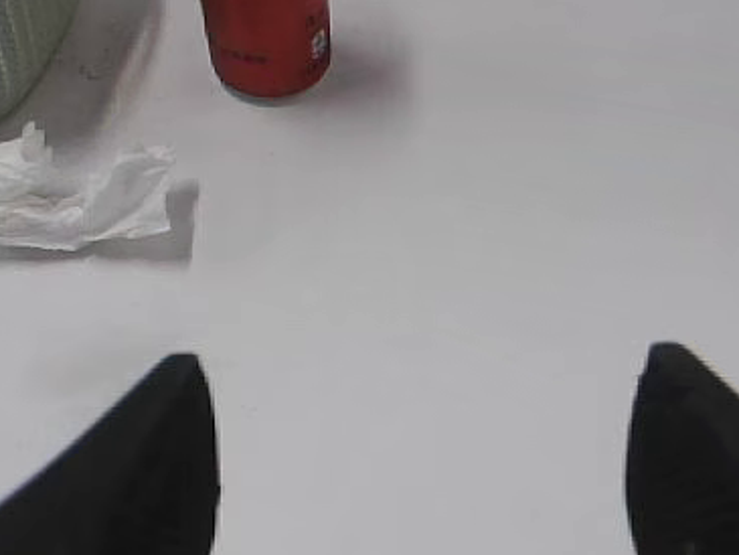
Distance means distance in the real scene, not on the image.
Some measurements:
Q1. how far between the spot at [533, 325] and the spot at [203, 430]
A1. 27.9 cm

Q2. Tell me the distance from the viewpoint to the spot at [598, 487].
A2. 34.2 cm

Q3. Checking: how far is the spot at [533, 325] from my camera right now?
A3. 38.2 cm

